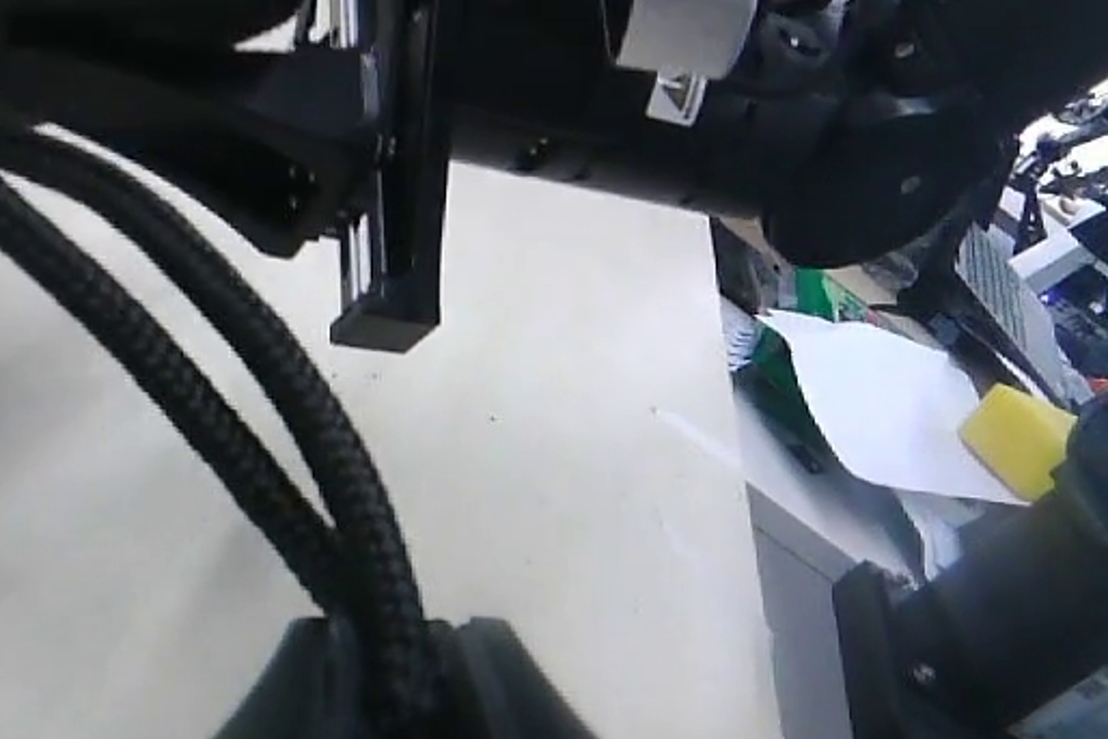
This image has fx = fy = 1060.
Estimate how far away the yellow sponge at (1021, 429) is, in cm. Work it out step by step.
Real size ≈ 8.3 cm
Opposite edges: (996, 476), (1038, 399)
Size in pixels = √((1038 - 996)² + (476 - 399)²) = 88 px
Depth = focal length · real size / size in pixels = 1060 · 8.3 / 88 = 100.0 cm
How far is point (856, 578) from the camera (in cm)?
50.1
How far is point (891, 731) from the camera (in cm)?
42.8
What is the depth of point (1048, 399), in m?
1.177
